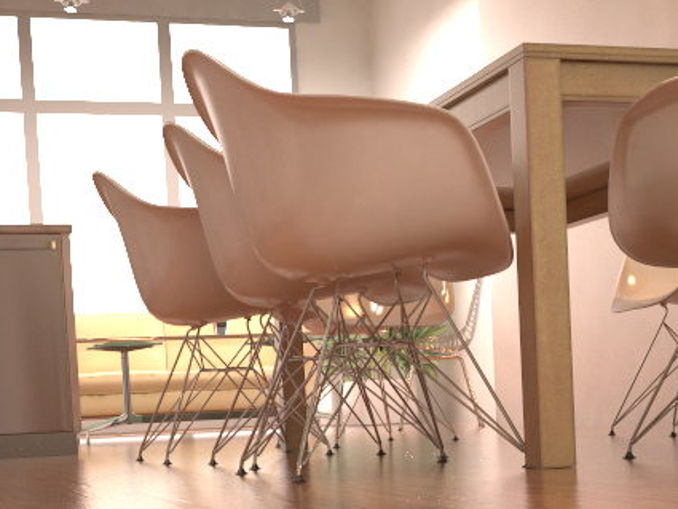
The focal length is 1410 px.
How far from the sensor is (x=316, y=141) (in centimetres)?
276

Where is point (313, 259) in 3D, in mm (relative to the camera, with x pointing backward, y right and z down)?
(-2830, -50, 12)

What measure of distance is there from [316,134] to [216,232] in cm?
87

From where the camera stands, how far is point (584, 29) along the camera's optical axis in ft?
20.8

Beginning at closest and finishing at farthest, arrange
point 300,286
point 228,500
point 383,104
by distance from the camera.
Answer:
point 228,500
point 383,104
point 300,286

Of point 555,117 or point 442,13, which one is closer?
point 555,117

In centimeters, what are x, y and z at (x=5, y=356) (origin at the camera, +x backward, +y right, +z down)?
(-549, -128, 40)

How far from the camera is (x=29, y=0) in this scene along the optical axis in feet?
35.5

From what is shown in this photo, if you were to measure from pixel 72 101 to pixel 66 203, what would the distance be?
751 mm

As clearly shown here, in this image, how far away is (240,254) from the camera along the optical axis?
3.50 meters

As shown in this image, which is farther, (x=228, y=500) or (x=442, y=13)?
(x=442, y=13)

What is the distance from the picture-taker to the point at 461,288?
9.69m

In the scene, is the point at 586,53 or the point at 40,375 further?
the point at 40,375

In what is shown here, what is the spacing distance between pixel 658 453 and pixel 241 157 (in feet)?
3.68

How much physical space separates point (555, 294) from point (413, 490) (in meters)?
0.66

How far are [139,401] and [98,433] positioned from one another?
1862 millimetres

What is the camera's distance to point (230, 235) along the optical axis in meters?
3.51

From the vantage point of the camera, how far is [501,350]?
23.7ft

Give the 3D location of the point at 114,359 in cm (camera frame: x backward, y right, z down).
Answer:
(-943, -149, 70)

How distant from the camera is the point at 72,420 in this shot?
5869 mm

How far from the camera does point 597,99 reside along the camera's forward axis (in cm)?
281

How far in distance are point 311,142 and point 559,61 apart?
1.64 ft

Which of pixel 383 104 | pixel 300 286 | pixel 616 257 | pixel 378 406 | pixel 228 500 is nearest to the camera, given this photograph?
pixel 228 500
